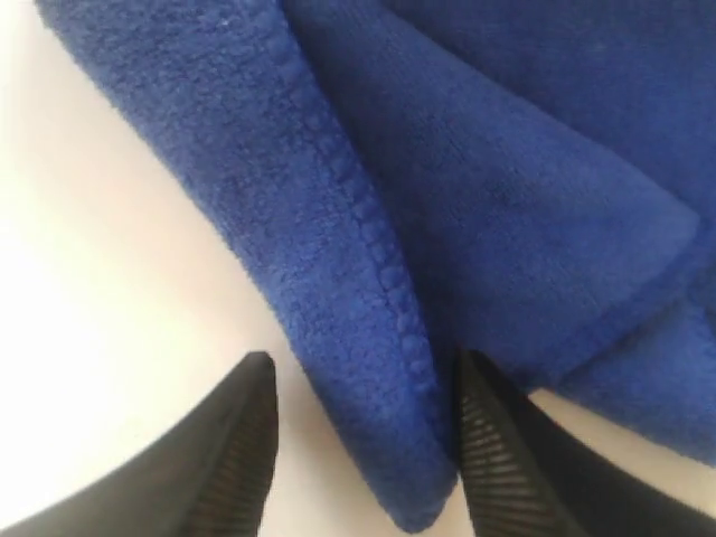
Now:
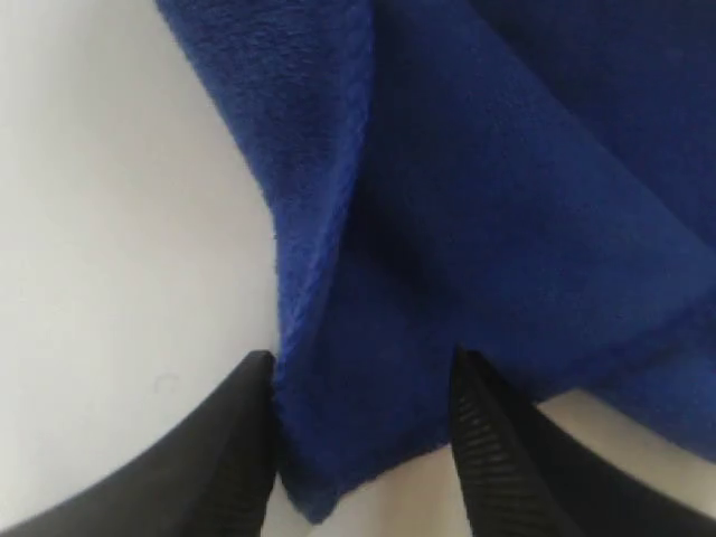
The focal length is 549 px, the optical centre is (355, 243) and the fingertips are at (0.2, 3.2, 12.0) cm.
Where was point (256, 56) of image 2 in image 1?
[169, 87]
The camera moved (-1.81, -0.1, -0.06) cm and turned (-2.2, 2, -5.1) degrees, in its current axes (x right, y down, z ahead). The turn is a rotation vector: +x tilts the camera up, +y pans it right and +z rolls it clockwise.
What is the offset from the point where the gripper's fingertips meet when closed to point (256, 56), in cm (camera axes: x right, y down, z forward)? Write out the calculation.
In image 1: (169, 87)
Lens distortion: small
Without the rotation = (169, 87) rotated by (2.2, -2, 5.1) degrees = (161, 45)
Parallax in x = 161 - 256 = -95 px
Pixels from centre = 161 - 355 = -194 px
Depth = (focal length × move right - pixels from centre × move ahead) / parallax = (549 × (-1.81) - (-194) × (-0.06)) / (-95) = (-993.69 - 11.64) / (-95) = -1005.33 / (-95) = 10.6 cm
Right of the camera = (x - centre x) × depth / focal length = (256 - 355) × 10.6 / 549 = -1.9 cm
Down from the camera = (y - centre y) × depth / focal length = (56 - 243) × 10.6 / 549 = -3.6 cm
Offset = (right, down, depth) - fingertips = (-1.9, -3.6, 10.6) - (0.2, 3.2, 12.0) = (-2.1, -6.8, -1.4) cm
Is that point where the fingertips would close? no
